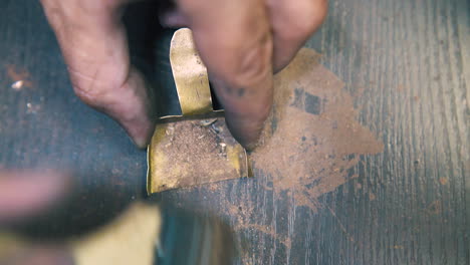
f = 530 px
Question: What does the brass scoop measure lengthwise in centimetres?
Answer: The estimate for the length of the brass scoop is 5.6 centimeters.

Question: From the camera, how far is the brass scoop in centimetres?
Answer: From the viewpoint of this photo, the brass scoop is 18.9 centimeters away.

